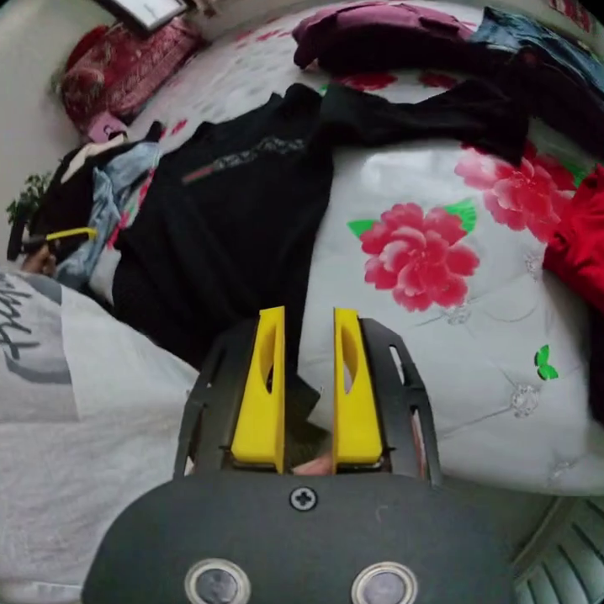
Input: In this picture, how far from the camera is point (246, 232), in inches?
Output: 15.5
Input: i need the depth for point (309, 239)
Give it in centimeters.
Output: 34.4
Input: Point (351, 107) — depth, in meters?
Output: 0.331
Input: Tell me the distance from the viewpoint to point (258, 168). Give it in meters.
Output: 0.422
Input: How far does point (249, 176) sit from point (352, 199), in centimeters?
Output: 21.8
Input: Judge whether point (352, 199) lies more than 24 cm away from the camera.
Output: yes
